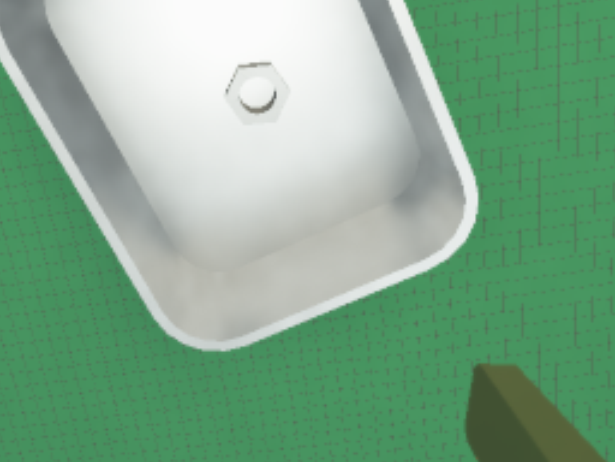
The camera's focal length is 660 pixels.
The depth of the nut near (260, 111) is 370 mm.
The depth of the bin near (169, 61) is 365 mm.
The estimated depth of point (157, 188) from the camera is 394 mm.
